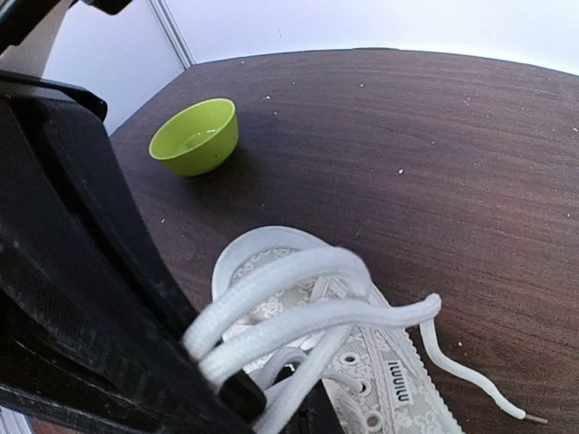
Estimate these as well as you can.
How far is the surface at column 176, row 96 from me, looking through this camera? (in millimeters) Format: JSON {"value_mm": 566}
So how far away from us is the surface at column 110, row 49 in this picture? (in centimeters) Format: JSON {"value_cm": 54.6}
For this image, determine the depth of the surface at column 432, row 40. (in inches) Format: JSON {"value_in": 16.0}
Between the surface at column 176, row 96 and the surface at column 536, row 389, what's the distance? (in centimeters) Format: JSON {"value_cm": 68.4}
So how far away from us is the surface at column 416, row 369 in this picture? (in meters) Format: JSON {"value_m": 0.124}
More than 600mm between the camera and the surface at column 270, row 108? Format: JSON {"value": false}
